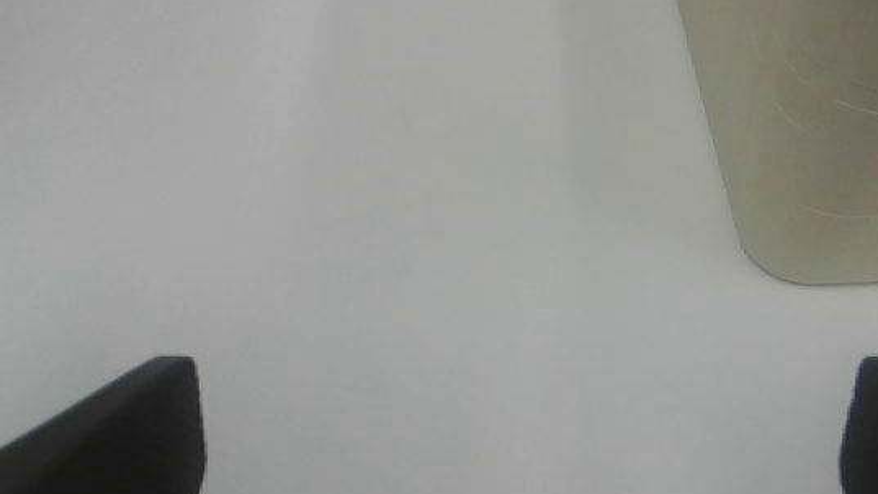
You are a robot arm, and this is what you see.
Query: My fingers vs the beige bin at (851,116): how far apart, left to right?
Result: It's 5.1in right.
Query: How far does the arm still need to advance before the fingertips are even with the beige bin at (851,116)?
Result: 8.0in in the pointing direction.
